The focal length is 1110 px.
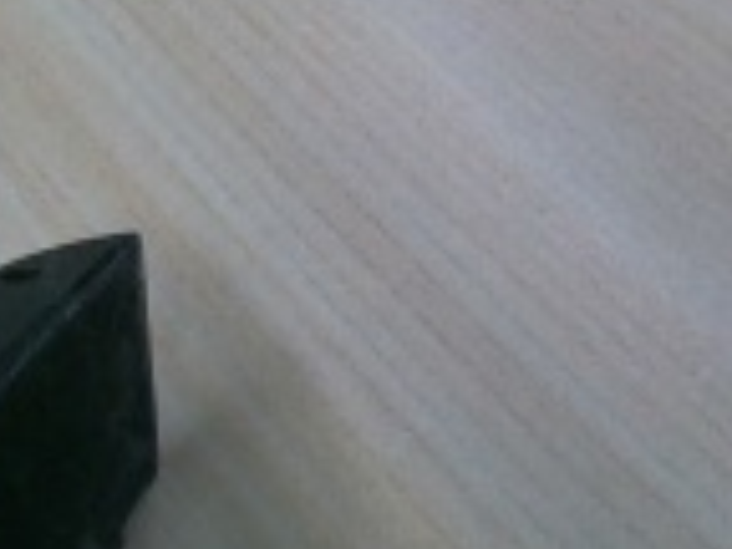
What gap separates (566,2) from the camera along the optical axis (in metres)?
0.12

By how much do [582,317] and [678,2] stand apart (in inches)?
1.58

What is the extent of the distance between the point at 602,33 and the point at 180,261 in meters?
0.05

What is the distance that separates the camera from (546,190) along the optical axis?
4.40 inches

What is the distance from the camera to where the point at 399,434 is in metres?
0.10

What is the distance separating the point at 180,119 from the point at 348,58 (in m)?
0.02

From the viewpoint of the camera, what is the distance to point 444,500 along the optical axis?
100 mm

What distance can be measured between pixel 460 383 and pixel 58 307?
0.04 meters

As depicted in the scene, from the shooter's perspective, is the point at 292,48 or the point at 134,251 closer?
the point at 134,251

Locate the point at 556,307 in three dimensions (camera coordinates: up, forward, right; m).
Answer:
(-0.003, 0.106, 0.019)

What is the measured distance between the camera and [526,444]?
0.332ft

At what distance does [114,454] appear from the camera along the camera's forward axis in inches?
3.38

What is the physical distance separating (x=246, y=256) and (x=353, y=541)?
3.0 centimetres

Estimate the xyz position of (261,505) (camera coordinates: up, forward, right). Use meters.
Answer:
(-0.021, 0.102, -0.009)

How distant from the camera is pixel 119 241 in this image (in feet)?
0.28

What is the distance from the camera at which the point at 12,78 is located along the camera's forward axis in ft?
0.41

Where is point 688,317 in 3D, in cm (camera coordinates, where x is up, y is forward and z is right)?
(-0.4, 10.4, 3.1)

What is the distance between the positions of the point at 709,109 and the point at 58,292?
0.07 metres

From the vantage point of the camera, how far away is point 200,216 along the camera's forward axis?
115mm
